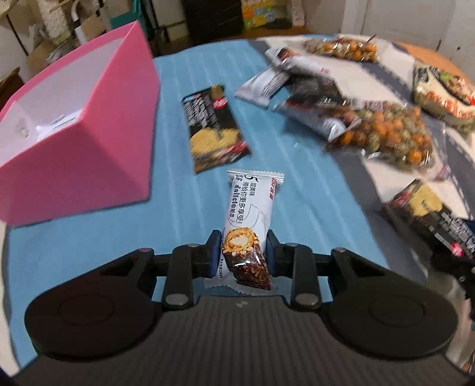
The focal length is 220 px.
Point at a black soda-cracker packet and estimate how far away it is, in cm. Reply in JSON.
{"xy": [216, 141], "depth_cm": 22.1}
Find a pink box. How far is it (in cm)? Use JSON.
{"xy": [93, 162], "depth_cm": 14.0}
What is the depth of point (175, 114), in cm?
26.6
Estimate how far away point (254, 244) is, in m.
0.128
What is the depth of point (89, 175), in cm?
15.1
